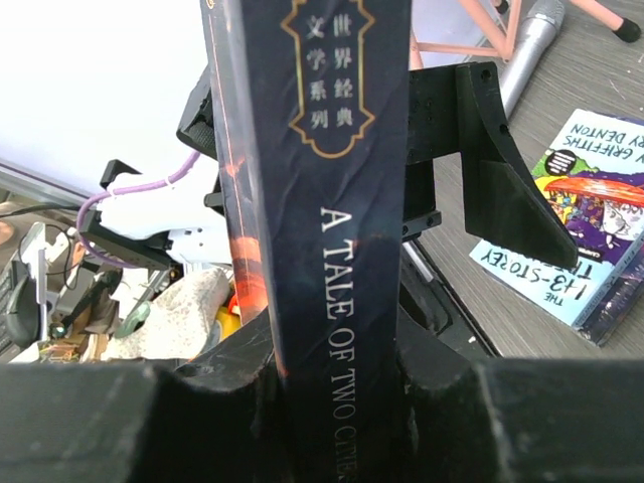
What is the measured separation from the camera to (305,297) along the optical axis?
0.061 meters

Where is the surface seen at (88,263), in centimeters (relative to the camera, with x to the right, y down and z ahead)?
(-39.7, 3.7, 76.1)

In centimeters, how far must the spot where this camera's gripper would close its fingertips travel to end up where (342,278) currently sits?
9.0

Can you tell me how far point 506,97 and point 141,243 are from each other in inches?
19.44

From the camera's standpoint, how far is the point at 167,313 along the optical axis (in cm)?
91.6

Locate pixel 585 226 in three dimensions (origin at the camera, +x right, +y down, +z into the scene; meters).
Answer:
(0.257, -0.014, 0.409)

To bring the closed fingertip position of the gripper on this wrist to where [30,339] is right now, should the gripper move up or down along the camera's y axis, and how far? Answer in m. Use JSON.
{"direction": "down", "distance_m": 0.116}

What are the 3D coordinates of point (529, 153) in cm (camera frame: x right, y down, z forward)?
(26.1, -11.1, 53.1)

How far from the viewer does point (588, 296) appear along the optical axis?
1.270 feet

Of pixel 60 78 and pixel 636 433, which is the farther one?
pixel 60 78

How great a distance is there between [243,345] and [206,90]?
20.5 centimetres

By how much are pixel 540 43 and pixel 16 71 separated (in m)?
0.674

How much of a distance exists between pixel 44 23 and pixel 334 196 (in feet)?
2.164

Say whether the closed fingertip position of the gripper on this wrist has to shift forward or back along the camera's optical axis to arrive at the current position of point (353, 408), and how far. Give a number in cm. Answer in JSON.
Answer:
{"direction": "back", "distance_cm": 7.6}

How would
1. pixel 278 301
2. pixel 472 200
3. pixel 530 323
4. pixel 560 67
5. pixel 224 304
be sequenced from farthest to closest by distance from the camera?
1. pixel 224 304
2. pixel 560 67
3. pixel 530 323
4. pixel 472 200
5. pixel 278 301

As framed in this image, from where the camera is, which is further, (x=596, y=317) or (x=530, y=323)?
(x=530, y=323)

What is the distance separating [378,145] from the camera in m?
0.052

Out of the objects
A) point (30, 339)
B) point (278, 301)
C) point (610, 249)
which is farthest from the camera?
point (30, 339)

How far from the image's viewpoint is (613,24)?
47.1cm

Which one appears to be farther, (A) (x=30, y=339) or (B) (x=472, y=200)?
(A) (x=30, y=339)

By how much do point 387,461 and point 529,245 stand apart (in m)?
0.174

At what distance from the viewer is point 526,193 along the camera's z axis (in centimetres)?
21.7

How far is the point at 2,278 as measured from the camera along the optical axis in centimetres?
71.6

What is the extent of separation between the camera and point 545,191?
17.74 inches

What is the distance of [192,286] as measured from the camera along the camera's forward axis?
3.002ft

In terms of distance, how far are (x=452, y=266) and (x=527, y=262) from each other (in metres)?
0.129

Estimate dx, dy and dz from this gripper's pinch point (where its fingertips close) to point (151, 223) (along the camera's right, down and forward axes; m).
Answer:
(-0.183, -0.036, 0.314)
